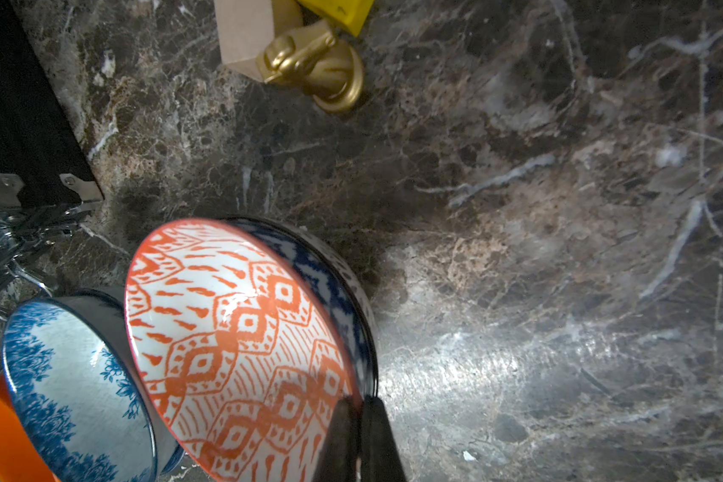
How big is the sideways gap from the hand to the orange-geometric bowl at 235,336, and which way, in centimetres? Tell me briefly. For the orange-geometric bowl at 235,336: 6.4 centimetres to the left.
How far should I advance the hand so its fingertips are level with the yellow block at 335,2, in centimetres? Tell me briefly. About 9.7 centimetres along the axis.
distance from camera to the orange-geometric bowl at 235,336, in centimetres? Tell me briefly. Around 14.9 centimetres.
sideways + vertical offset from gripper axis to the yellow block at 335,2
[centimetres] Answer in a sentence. The sideways and vertical offset from the gripper's axis to the yellow block at 335,2 is 1.0 centimetres to the left and 12.2 centimetres up.
